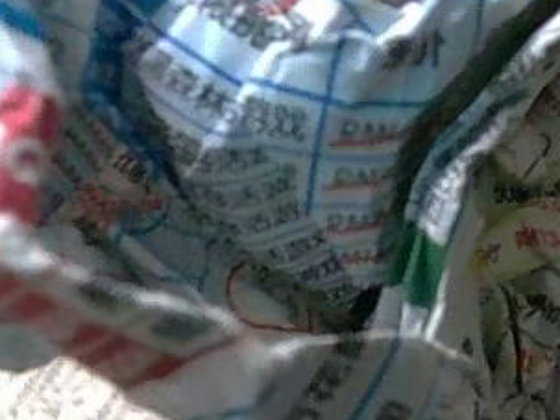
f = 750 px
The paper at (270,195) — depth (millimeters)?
Somewhere near 64 mm.
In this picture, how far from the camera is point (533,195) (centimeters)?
I'd estimate 6.5 cm.
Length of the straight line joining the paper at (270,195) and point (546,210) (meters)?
approx 0.024 m
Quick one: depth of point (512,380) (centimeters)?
6.3 cm from the camera.
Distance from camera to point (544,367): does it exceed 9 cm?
no
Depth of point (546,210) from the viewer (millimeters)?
65 mm or so.
